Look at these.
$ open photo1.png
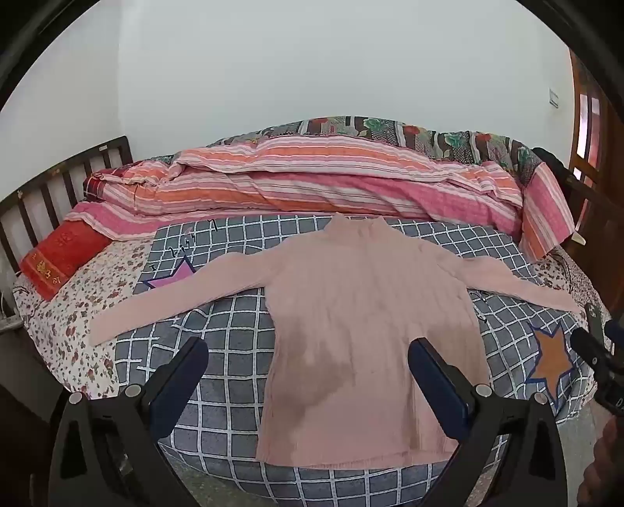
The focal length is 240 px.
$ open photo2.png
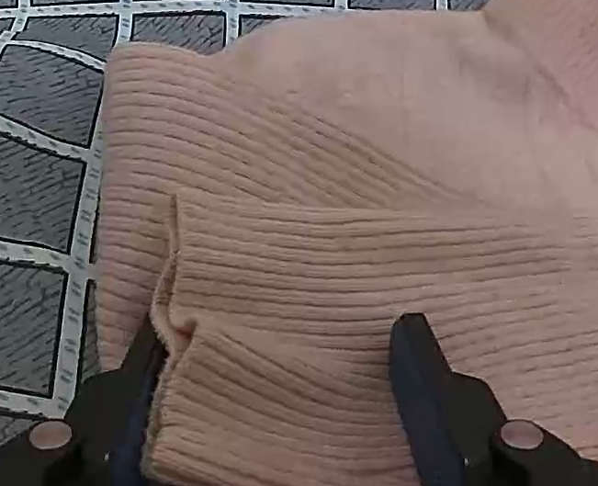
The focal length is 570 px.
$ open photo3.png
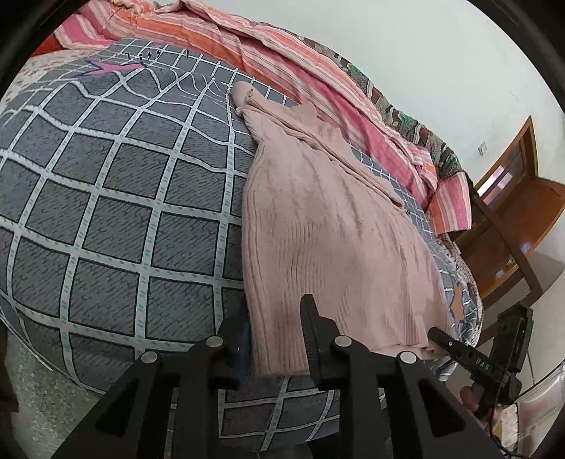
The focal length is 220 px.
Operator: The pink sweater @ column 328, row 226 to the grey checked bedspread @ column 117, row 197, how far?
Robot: approx 15.4 centimeters
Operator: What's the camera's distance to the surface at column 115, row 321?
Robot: That's 7.6 centimeters.
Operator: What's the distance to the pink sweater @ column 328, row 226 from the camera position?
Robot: The camera is 17.4 centimeters from the pink sweater @ column 328, row 226.
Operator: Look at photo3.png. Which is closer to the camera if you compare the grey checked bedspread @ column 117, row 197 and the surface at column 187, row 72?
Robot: I'd say the grey checked bedspread @ column 117, row 197.
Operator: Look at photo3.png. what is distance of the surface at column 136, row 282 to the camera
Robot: It's 9.1 centimeters away.
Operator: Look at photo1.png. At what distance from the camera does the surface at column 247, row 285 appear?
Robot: 41.3 centimeters or so.
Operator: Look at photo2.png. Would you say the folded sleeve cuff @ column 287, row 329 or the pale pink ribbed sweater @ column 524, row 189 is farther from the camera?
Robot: That's the pale pink ribbed sweater.
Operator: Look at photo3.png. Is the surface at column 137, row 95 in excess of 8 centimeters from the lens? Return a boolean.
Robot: True
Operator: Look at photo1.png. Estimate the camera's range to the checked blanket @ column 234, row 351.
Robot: It's about 31.7 centimeters away.
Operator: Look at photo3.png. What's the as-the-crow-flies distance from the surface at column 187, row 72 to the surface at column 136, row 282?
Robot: Estimated: 27.6 centimeters.
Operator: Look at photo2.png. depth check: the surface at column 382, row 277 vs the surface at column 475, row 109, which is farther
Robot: The surface at column 475, row 109 is more distant.
